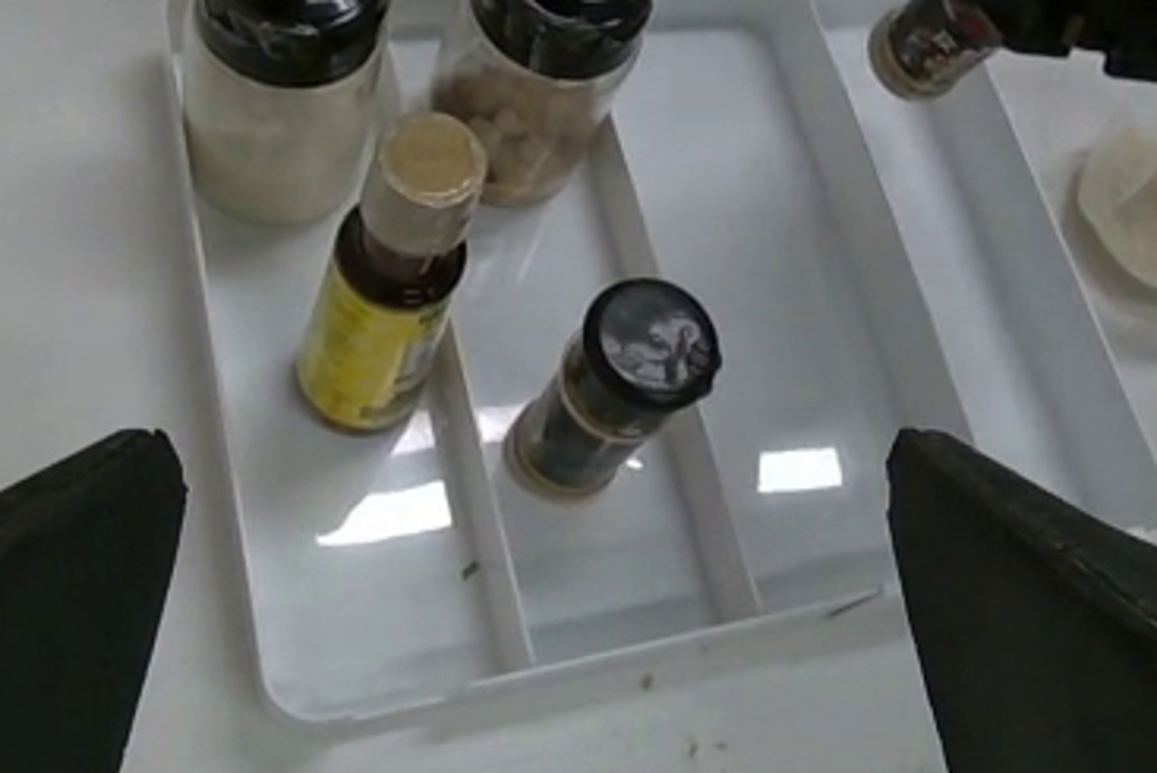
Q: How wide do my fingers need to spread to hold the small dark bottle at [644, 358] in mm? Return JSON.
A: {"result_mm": 35}
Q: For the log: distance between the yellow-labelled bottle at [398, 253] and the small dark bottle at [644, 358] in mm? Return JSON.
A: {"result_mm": 76}
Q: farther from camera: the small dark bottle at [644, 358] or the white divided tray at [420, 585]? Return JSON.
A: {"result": "white divided tray"}
